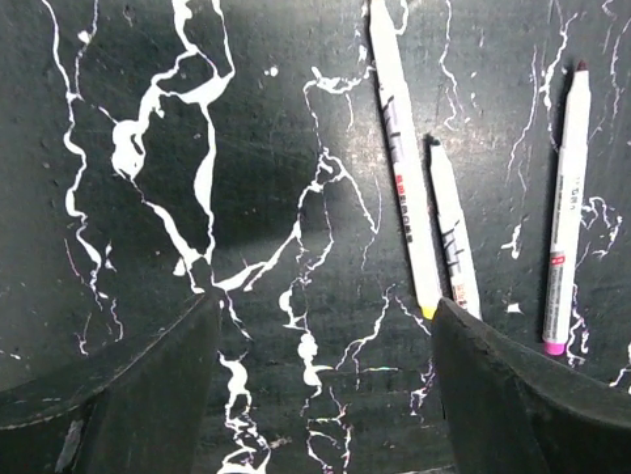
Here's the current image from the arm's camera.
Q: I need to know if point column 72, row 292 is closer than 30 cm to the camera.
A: Yes.
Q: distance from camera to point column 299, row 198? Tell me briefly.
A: About 19.7 cm.
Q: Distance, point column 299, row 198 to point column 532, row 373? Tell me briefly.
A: Around 12.6 cm, point to point.
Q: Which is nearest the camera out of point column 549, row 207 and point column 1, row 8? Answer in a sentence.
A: That's point column 1, row 8.
